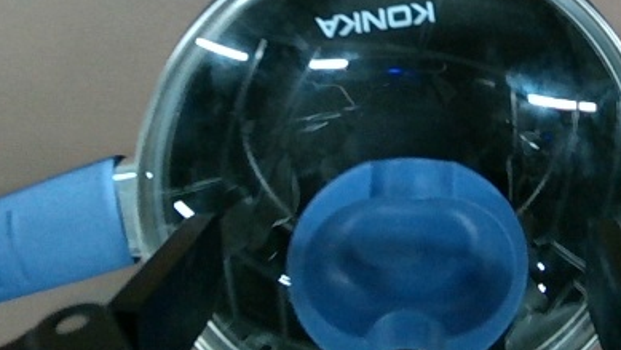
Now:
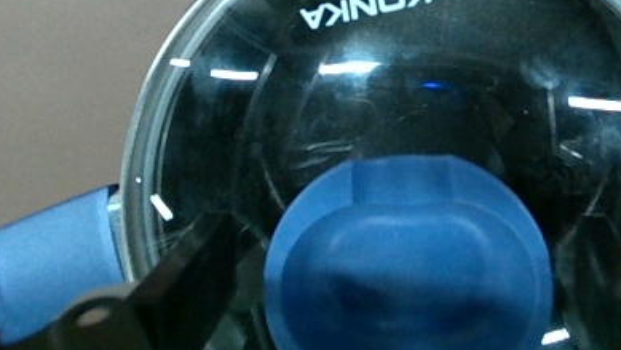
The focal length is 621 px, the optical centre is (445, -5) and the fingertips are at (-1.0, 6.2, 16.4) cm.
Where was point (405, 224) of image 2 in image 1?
[407, 214]
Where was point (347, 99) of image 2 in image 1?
[352, 100]
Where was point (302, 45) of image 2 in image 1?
[316, 50]
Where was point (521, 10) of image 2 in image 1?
[505, 29]
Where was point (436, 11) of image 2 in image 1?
[437, 29]
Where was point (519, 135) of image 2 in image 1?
[488, 128]
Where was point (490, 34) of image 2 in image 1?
[478, 48]
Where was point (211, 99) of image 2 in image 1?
[228, 92]
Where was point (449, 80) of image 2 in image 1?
[439, 84]
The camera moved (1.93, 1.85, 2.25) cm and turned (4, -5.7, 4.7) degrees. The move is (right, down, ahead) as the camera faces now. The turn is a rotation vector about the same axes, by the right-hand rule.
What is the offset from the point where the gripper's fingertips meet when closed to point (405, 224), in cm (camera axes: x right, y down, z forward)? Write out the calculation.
In image 1: (407, 214)
Lens distortion: small
Without the rotation = (407, 214) rotated by (-4, 5.7, -4.7) degrees = (489, 264)
Parallax in x = 489 − 405 = 84 px
Pixels from centre = 489 − 445 = 44 px
Depth = (focal length × move right − pixels from centre × move ahead) ÷ parallax = (621 × 1.93 − 44 × 2.25) ÷ 84 = (1198.53 − 99) ÷ 84 = 1099.53 ÷ 84 = 13.1 cm
Right of the camera = (x − centre x) × depth ÷ focal length = (405 − 445) × 13.1 ÷ 621 = -0.8 cm
Down from the camera = (y − centre y) × depth ÷ focal length = (224 − (-5)) × 13.1 ÷ 621 = 4.8 cm
From the fingertips = (right, down, depth) − fingertips = (-0.8, 4.8, 13.1) − (-1.0, 6.2, 16.4) = (0.2, -1.4, -3.3) cm
Would the fingertips close on that exact spot? maybe
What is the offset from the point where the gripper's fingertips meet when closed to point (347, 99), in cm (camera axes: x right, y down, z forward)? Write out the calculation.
In image 1: (352, 100)
Lens distortion: small
Without the rotation = (352, 100) rotated by (-4, 5.7, -4.7) degrees = (424, 149)
Parallax in x = 424 − 347 = 77 px
Pixels from centre = 424 − 445 = -21 px
Depth = (focal length × move right − pixels from centre × move ahead) ÷ parallax = (621 × 1.93 − (-21) × 2.25) ÷ 77 = (1198.53 − (-47.25)) ÷ 77 = 1245.78 ÷ 77 = 16.2 cm
Right of the camera = (x − centre x) × depth ÷ focal length = (347 − 445) × 16.2 ÷ 621 = -2.6 cm
Down from the camera = (y − centre y) × depth ÷ focal length = (99 − (-5)) × 16.2 ÷ 621 = 2.7 cm
From the fingertips = (right, down, depth) − fingertips = (-2.6, 2.7, 16.2) − (-1.0, 6.2, 16.4) = (-1.6, -3.5, -0.2) cm
Would the fingertips close on that exact spot? no
